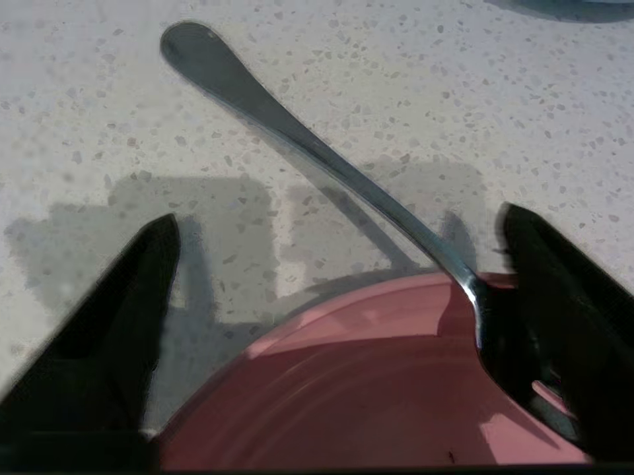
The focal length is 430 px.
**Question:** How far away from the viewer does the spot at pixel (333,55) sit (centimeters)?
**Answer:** 15.8cm

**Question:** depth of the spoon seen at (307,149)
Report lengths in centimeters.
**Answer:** 14.5cm

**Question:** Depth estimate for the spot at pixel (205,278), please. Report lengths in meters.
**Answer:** 0.127m

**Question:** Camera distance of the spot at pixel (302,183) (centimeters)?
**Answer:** 14.1cm

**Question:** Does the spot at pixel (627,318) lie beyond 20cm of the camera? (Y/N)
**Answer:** N

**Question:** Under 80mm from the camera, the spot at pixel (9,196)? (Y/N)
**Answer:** N

